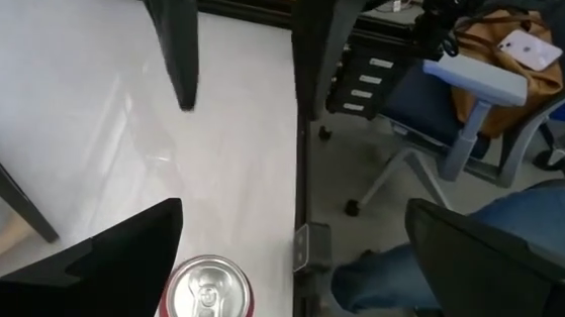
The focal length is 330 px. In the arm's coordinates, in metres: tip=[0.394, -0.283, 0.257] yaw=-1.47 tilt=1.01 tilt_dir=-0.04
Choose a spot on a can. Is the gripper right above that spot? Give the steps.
Can: pixel (208, 296)
Spot straight below the gripper: (234, 302)
Offset right in the image ≈ -0.017 m
Offset up in the image ≈ 0.004 m
Image right, in the arm's axes = (cos(yaw), sin(yaw)) = (cos(-1.47), sin(-1.47)) = (0.101, -0.995)
Image up, in the arm's axes = (-sin(yaw), cos(yaw)) = (0.995, 0.101)
Move = offset right * image right + offset up * image up = -0.017 * (0.101, -0.995) + 0.004 * (0.995, 0.101) = (0.002, 0.017) m
New position = tip + move = (0.394, -0.283) + (0.002, 0.017) = (0.396, -0.266) m
Distance to move = sqrt(0.002^2 + 0.017^2) = 0.017 m
Lined up (within 0.02 m)? 0.017 < 0.02, so yes
